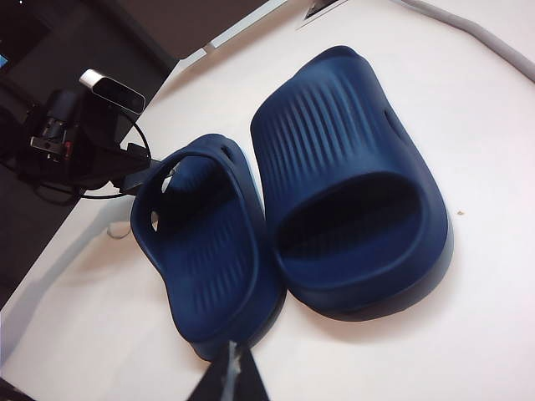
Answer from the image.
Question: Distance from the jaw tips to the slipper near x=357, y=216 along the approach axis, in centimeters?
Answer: about 12.6 cm

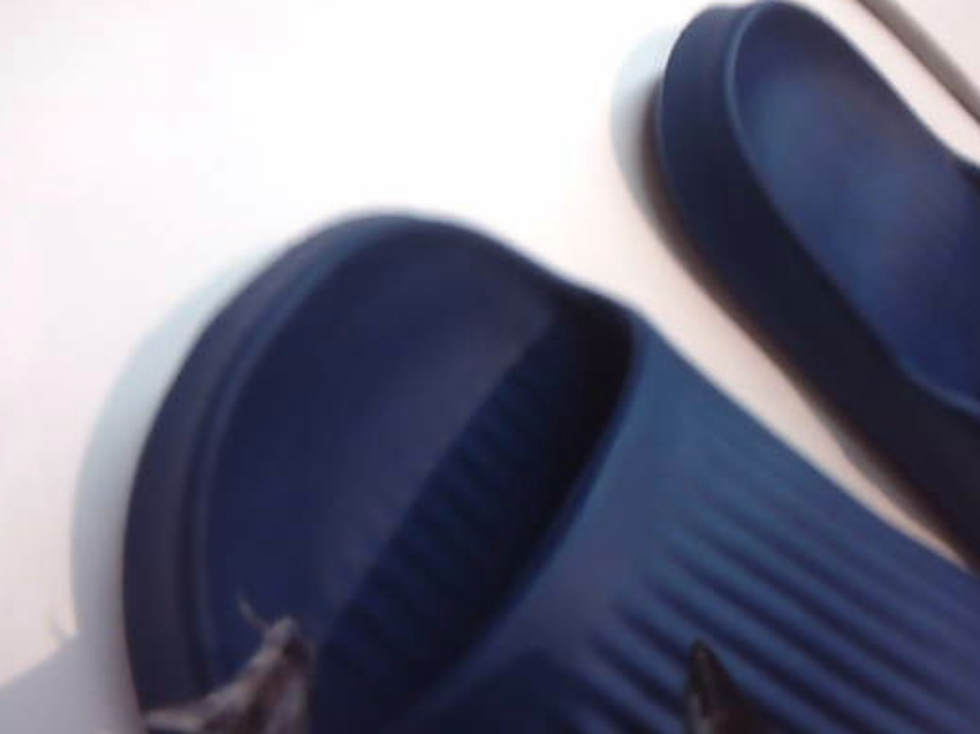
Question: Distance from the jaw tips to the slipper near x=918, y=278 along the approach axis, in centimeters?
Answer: about 16.6 cm

